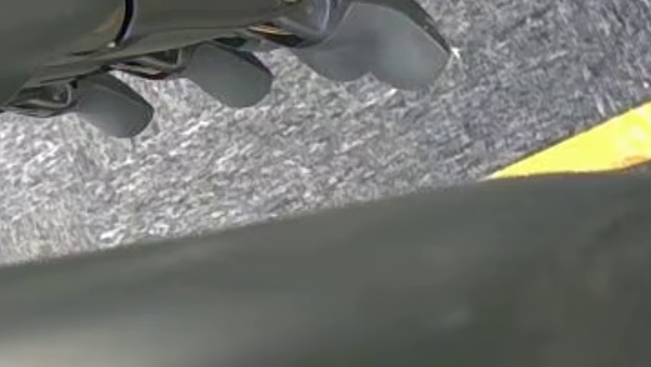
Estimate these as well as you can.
1. distance camera the spot at 108,208
(in m) No need to be exact. Number only.
0.78
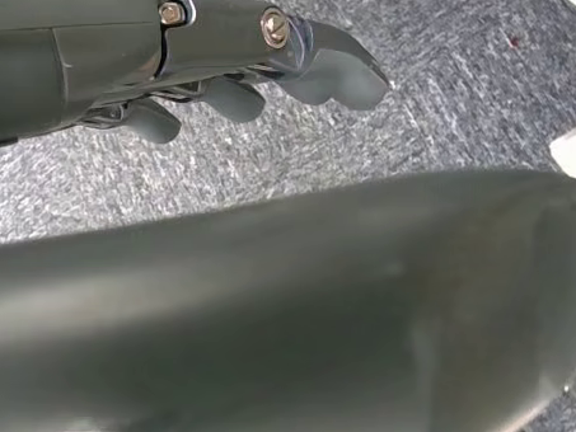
2. distance camera the spot at 556,4
(in m) No need to be exact. Number only.
0.57
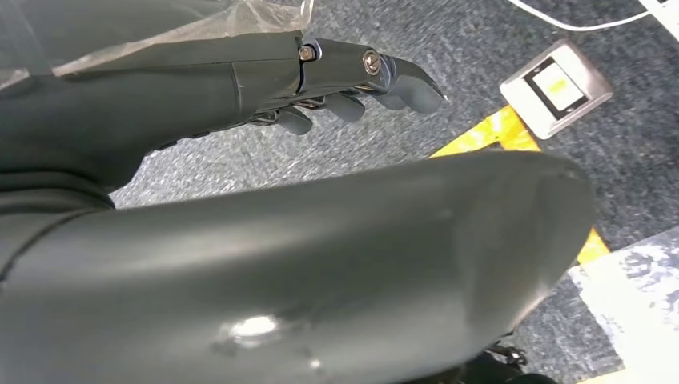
3. distance camera the spot at 371,156
(in m) No need to be exact. Number only.
0.67
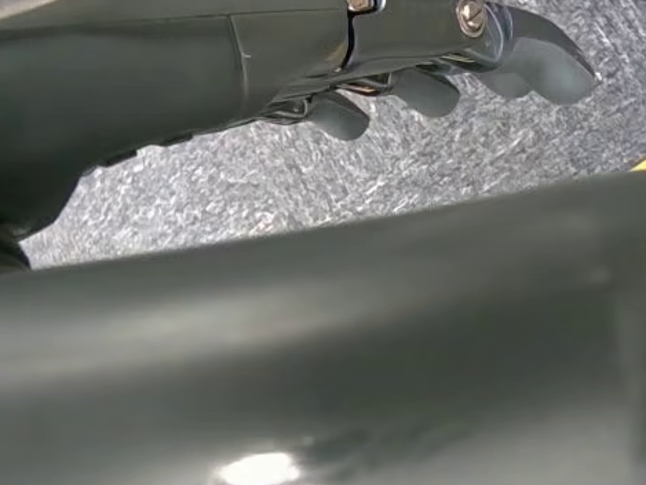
4. distance camera the spot at 599,40
(in m) No need to be exact. Number only.
0.55
